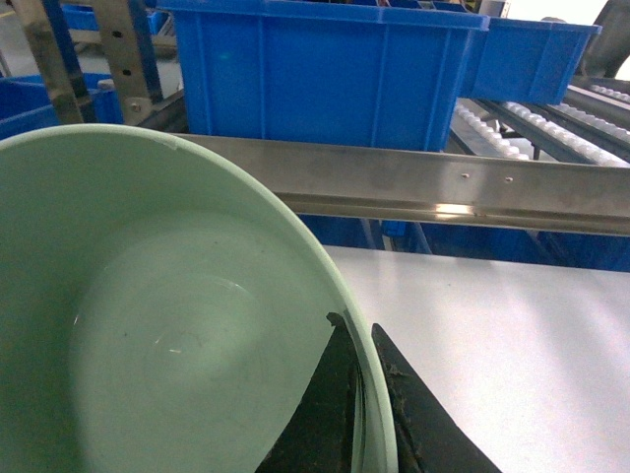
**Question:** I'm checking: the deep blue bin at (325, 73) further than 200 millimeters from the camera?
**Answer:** yes

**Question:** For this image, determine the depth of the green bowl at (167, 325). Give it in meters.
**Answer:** 0.112 meters

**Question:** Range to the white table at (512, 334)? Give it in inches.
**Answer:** 20.0 inches

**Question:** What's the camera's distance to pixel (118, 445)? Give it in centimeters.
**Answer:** 11.0 centimeters

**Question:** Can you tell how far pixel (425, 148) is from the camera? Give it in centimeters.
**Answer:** 47.7 centimeters

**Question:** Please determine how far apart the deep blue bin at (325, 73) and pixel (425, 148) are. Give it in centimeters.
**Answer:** 14.9 centimeters

